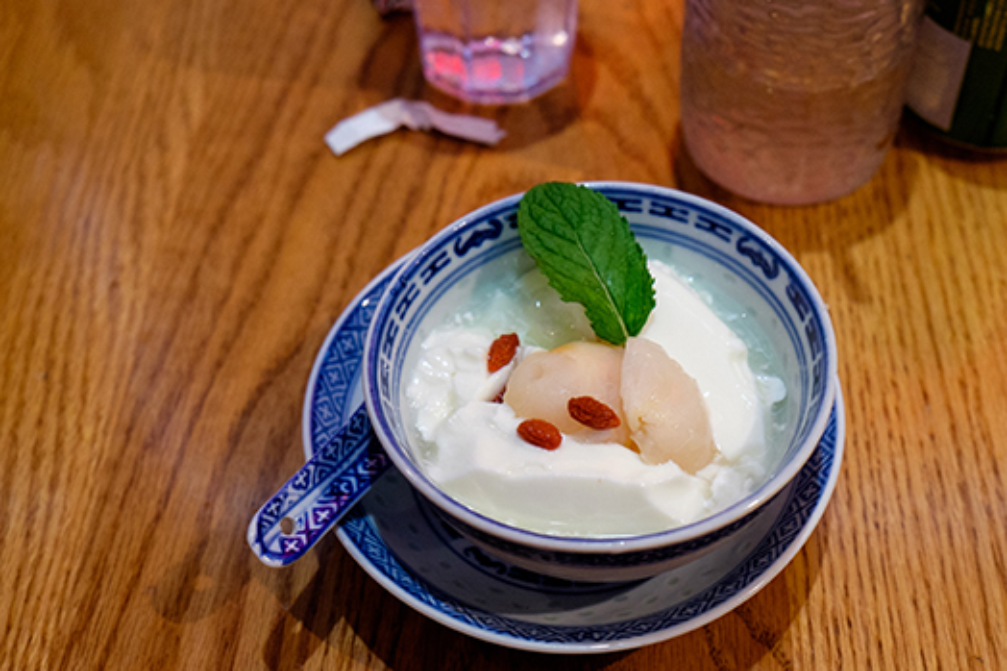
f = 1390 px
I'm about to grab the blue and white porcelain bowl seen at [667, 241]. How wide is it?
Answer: Roughly 0.121 m.
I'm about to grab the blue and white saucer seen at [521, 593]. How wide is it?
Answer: Roughly 0.117 m.
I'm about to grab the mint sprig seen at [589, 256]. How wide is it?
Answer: Roughly 0.025 m.
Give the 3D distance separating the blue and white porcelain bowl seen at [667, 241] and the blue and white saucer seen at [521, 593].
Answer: Roughly 0.108 m.
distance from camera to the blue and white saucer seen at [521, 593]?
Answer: Roughly 0.344 m.
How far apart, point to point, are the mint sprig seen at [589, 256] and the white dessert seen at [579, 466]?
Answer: Roughly 0.060 m.
